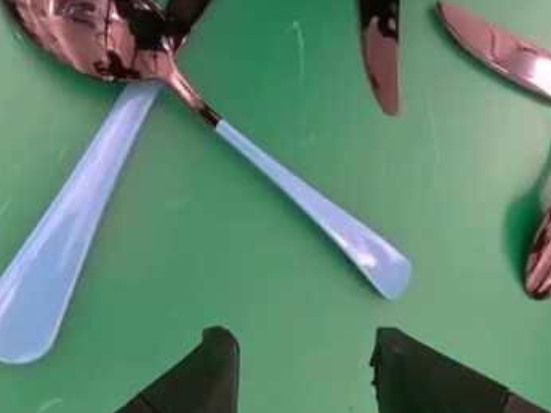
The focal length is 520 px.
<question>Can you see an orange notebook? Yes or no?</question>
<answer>no</answer>
